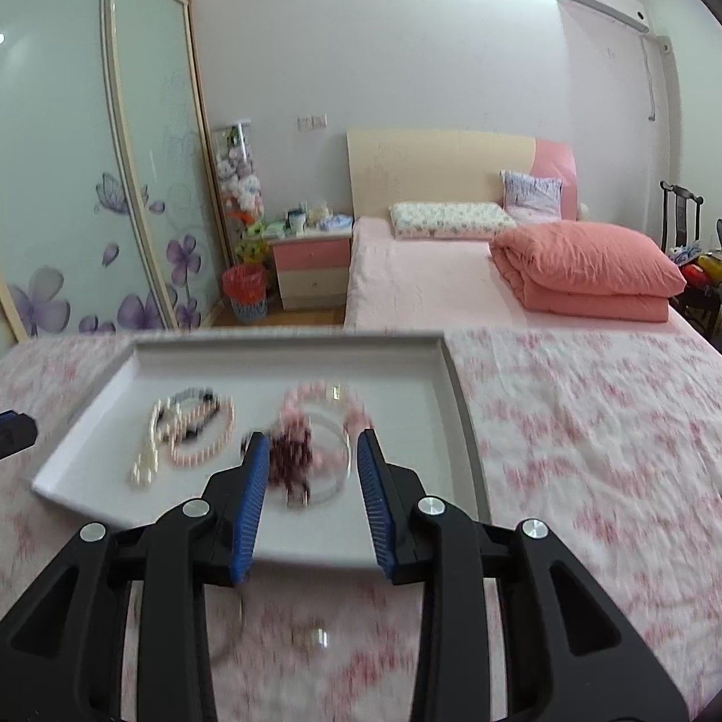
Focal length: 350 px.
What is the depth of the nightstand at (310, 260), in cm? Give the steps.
True size ~ 45.5 cm
Edges: (309, 228), (313, 307)
Size in pixels = sqrt((313 - 309)**2 + (307 - 228)**2) = 79 px
Distance from the camera = focal length * true size / size in pixels = 350 * 45.5 / 79 = 201.6 cm
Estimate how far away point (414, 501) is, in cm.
8.1
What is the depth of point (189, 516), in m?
0.07
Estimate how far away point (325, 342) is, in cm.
31.7
